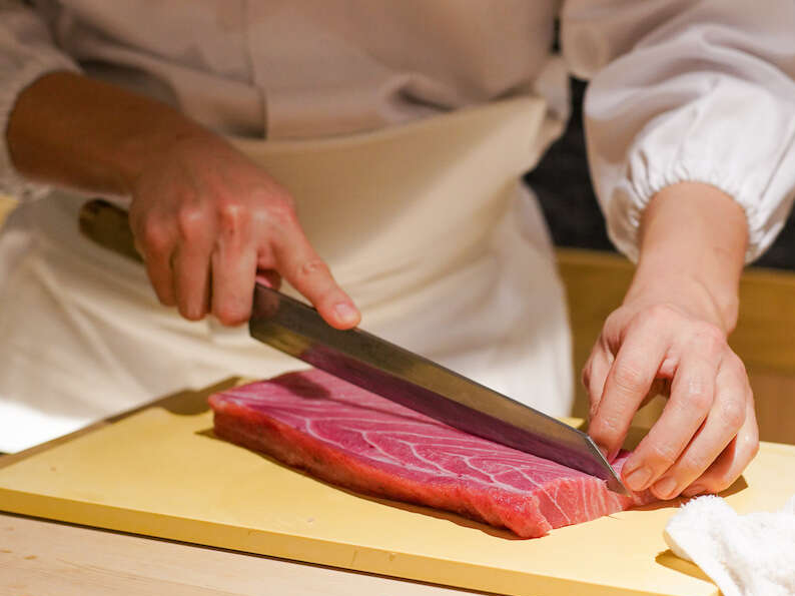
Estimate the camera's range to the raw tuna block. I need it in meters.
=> 1.14m
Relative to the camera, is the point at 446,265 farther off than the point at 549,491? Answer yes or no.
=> yes
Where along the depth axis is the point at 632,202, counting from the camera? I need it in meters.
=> 1.30m
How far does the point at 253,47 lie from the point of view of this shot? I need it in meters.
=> 1.37m
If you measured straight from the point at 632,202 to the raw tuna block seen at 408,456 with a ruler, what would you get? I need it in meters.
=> 0.28m
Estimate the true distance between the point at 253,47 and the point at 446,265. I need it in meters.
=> 0.24m
